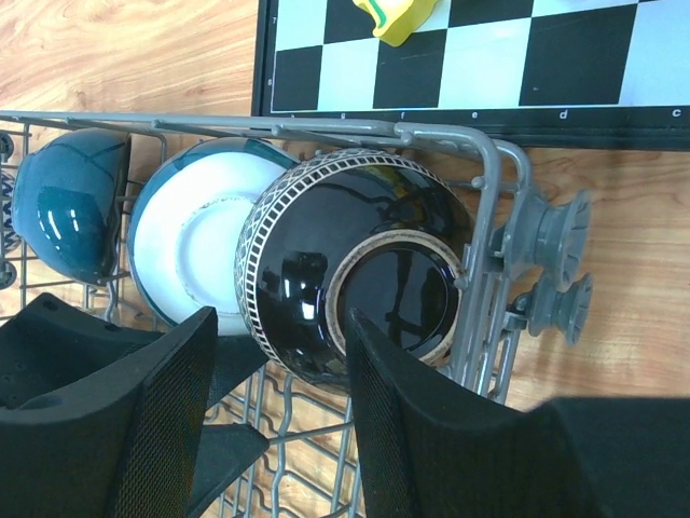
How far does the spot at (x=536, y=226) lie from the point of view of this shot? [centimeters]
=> 13.5cm.
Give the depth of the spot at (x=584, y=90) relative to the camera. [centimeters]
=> 18.8cm.
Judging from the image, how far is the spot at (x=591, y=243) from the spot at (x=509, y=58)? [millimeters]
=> 86mm.
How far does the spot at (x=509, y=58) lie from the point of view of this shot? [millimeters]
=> 201mm.
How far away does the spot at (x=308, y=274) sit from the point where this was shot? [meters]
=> 0.166m.
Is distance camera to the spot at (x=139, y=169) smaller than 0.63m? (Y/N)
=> Y.
